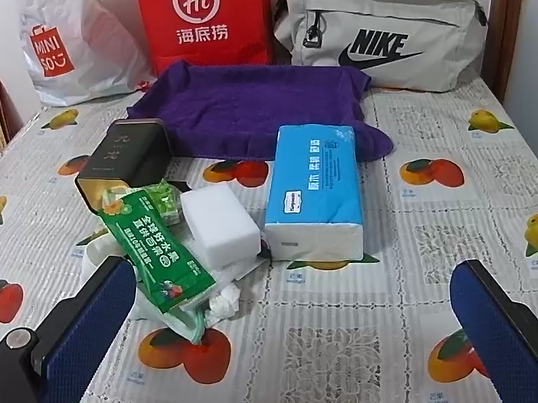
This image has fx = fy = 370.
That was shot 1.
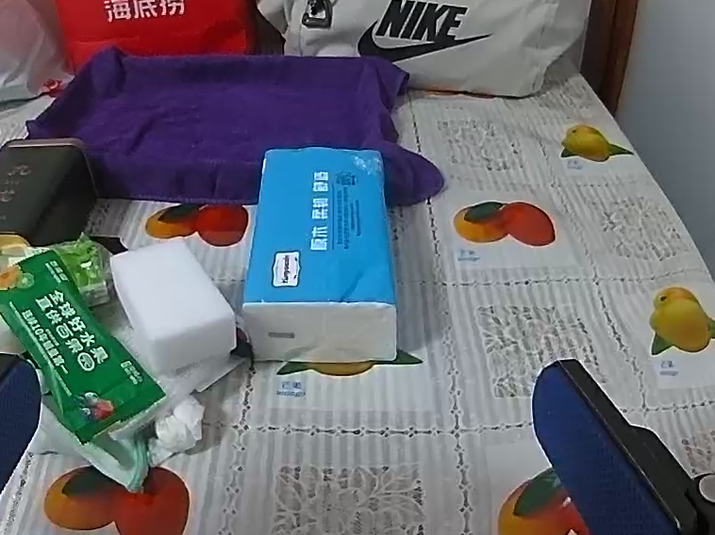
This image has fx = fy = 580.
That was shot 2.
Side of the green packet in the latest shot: left.
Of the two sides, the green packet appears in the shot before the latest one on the left.
